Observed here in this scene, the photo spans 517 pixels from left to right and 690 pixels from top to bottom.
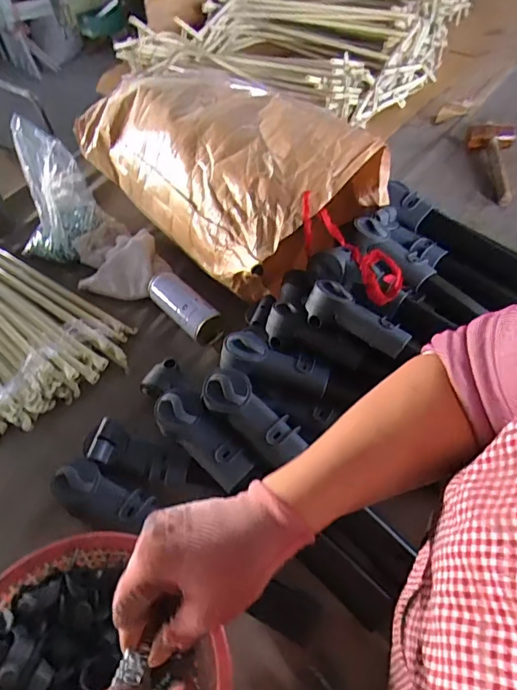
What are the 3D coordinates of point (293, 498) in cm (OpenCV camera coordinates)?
(2.3, 10.1, 31.3)

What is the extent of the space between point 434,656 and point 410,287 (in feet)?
2.072

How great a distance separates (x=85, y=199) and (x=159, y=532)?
87.7cm

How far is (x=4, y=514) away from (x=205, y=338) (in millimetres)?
411

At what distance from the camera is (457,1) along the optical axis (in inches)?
63.65

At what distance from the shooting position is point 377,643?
0.550 meters

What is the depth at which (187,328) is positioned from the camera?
2.837 ft

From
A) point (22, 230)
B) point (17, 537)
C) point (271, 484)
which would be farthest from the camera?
point (22, 230)

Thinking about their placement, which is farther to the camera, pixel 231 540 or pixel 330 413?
pixel 330 413

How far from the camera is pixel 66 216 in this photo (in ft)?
3.385

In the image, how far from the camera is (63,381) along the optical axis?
790 millimetres

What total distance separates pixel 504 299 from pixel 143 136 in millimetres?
778

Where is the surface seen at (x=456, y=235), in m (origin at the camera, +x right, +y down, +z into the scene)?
(0.358, -0.197, 0.880)

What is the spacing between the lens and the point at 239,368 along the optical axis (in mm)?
696

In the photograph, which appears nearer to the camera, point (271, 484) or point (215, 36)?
point (271, 484)

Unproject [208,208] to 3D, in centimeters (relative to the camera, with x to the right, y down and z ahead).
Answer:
(-8.8, -24.2, 86.5)

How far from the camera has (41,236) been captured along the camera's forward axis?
40.24 inches

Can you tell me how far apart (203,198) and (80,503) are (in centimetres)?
54.1

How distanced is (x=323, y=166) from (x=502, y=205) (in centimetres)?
48.8

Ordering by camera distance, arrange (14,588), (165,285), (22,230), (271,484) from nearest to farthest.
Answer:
1. (271,484)
2. (14,588)
3. (165,285)
4. (22,230)

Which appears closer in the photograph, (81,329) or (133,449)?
(133,449)

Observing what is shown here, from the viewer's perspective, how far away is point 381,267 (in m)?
0.794

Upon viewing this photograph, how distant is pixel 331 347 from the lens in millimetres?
747
